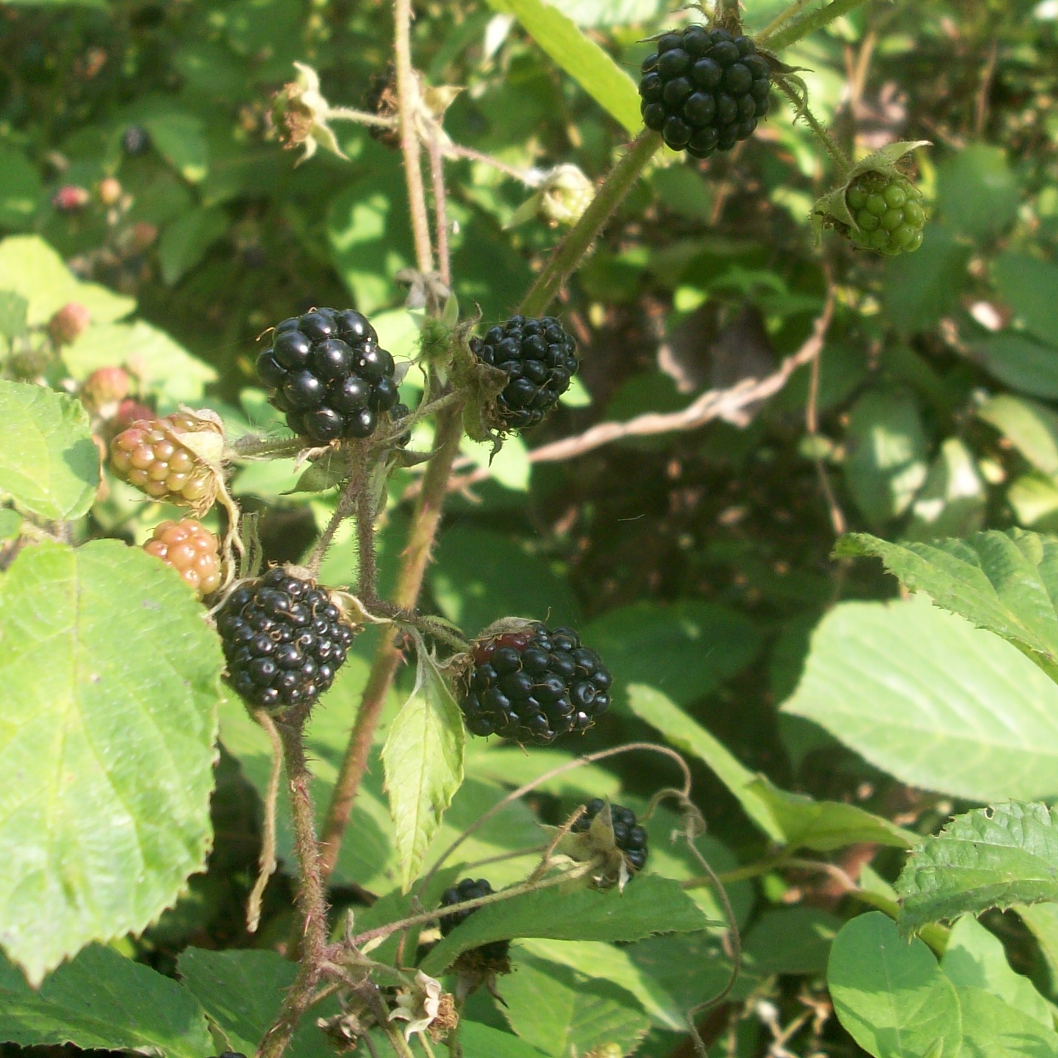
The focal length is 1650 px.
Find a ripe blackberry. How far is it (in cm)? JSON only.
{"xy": [533, 686], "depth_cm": 20.6}
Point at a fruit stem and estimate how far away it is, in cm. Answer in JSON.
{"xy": [590, 223], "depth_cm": 22.3}
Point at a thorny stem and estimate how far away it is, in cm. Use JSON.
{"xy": [401, 602], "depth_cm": 23.0}
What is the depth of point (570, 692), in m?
0.206
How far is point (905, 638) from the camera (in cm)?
34.0
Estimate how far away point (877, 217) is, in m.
0.226
